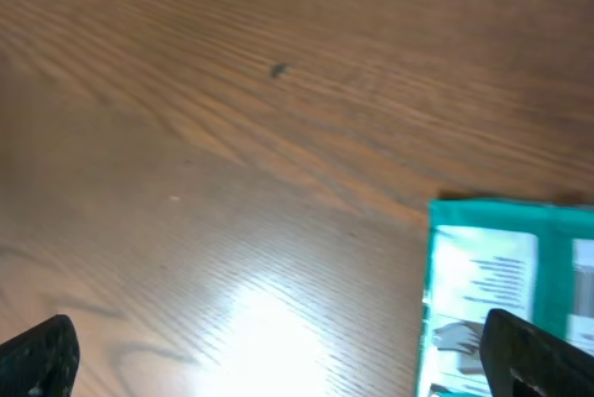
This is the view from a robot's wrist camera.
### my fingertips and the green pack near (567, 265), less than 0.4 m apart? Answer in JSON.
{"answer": true}

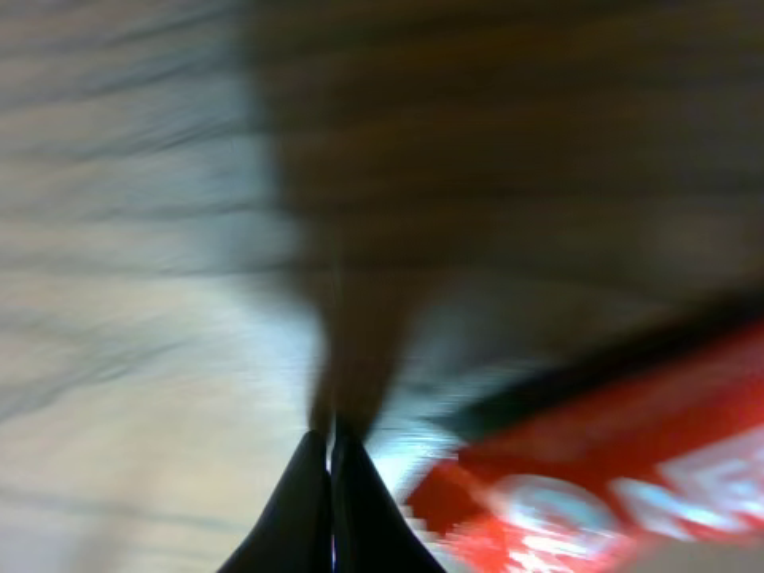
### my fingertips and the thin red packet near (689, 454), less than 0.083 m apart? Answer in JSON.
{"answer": true}

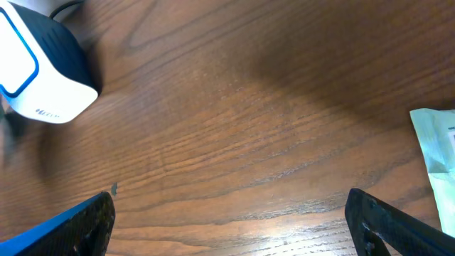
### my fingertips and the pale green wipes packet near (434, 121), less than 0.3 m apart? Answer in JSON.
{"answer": true}

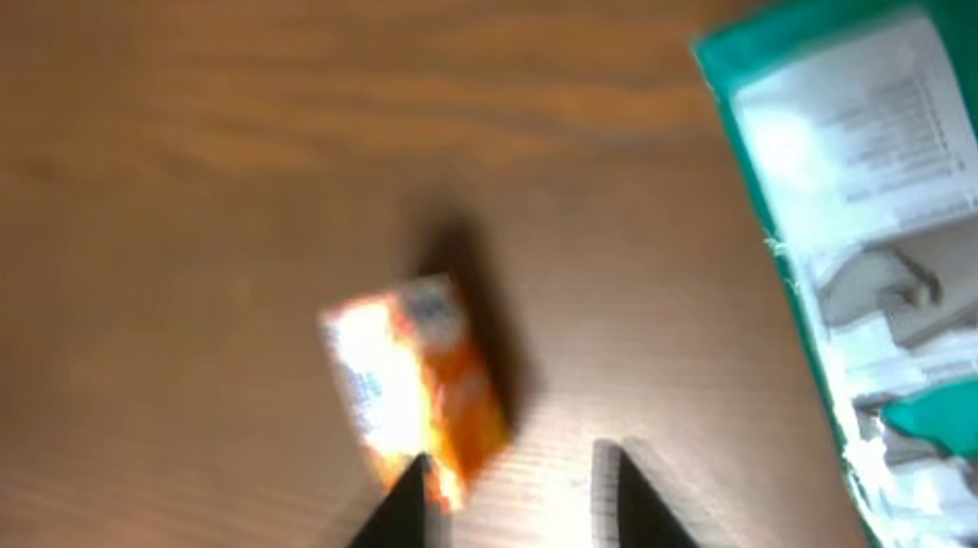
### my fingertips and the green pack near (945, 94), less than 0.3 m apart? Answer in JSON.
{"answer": true}

